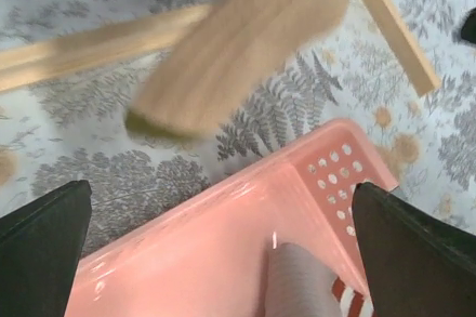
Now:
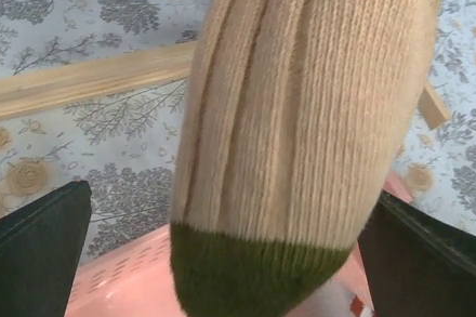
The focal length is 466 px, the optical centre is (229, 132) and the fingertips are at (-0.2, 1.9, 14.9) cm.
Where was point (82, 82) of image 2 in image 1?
[48, 61]
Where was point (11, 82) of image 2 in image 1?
out of view
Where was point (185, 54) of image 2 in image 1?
[160, 25]
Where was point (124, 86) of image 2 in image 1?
[94, 62]
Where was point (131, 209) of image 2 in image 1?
[104, 197]
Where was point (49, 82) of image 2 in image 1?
[12, 64]
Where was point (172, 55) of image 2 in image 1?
[146, 27]
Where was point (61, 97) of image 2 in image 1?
[24, 78]
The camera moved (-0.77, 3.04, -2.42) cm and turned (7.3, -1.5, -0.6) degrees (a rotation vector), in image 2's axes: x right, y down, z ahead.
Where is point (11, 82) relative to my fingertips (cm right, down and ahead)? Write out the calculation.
Match in image 1: out of view, so can't triangulate
Depth: about 32.5 cm
Right of the camera = (x - centre x) * depth / focal length = (11 - 229) * 32.5 / 466 = -15.2 cm
Down from the camera = (y - centre y) * depth / focal length = (82 - 132) * 32.5 / 466 = -3.5 cm
Offset = (right, down, depth) - fingertips = (-15.2, -3.5, 32.5) - (-0.2, 1.9, 14.9) = (-15.0, -5.4, 17.6) cm
Would the fingertips close on that exact spot? no
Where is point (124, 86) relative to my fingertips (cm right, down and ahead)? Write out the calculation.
Match in image 1: (94, 62)
Lens distortion: small
With the camera's turn undone = (94, 62) rotated by (-7.3, 1.5, 0.6) degrees = (109, 121)
Parallax in y = 121 - 86 = 35 px
Pixels from centre = 121 - 132 = -11 px
Depth = (focal length * move down - pixels from centre * move ahead) / parallax = (466 * 3.04 - (-11) * (-2.42)) / 35 = (1416.64 - 26.62) / 35 = 1390.02 / 35 = 39.7 cm
Right of the camera = (x - centre x) * depth / focal length = (124 - 229) * 39.7 / 466 = -8.9 cm
Down from the camera = (y - centre y) * depth / focal length = (86 - 132) * 39.7 / 466 = -3.9 cm
Offset = (right, down, depth) - fingertips = (-8.9, -3.9, 39.7) - (-0.2, 1.9, 14.9) = (-8.7, -5.8, 24.8) cm
Would the fingertips close on that exact spot? no
